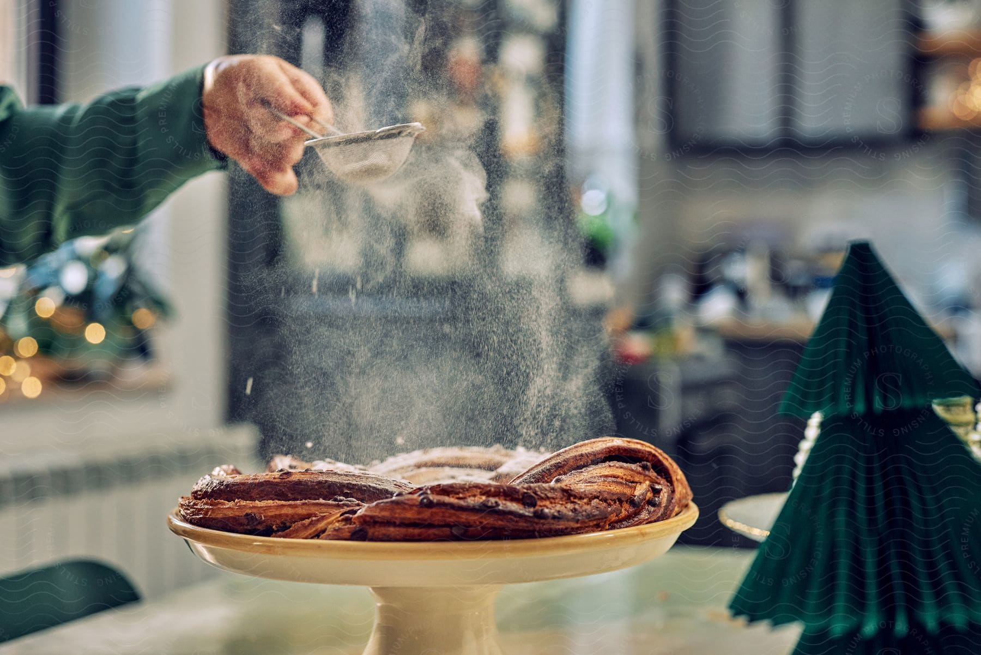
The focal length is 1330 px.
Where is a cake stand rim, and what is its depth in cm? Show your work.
Location: (434, 545)
Opposite edges: (175, 533), (696, 517)
Size in pixels = √((696 − 175)² + (533 − 517)²) = 521 px
True size ≈ 30.0 cm
Depth = focal length × true size / size in pixels = 1330 × 30.0 / 521 = 76.6 cm
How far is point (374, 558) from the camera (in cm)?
75.0
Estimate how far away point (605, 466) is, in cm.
83.9
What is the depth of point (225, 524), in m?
0.80
